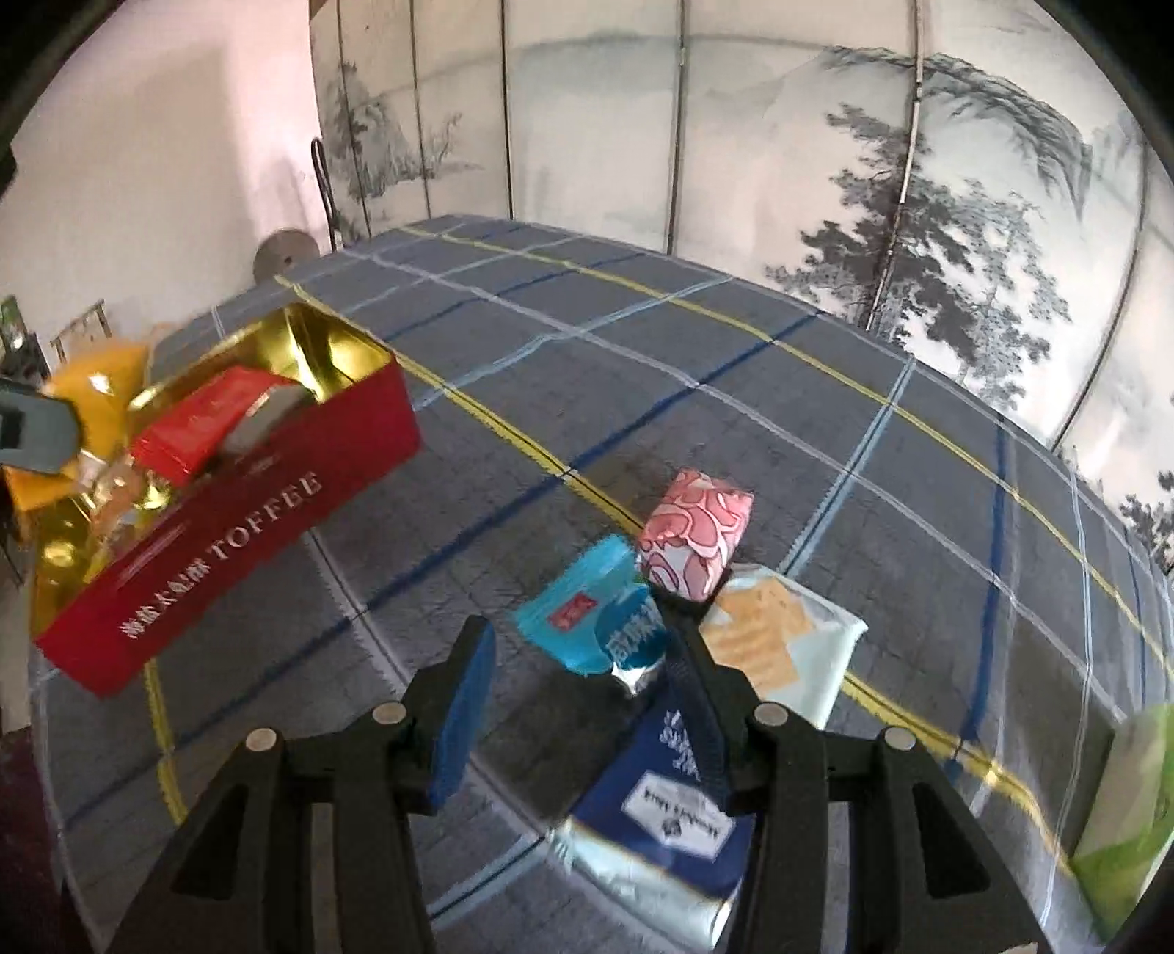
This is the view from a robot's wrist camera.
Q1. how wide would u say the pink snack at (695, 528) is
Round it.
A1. 3 cm

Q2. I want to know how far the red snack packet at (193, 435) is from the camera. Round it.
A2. 18 cm

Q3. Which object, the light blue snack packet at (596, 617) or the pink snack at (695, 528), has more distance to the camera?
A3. The pink snack

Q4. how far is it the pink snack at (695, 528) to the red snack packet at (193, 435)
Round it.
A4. 25 cm

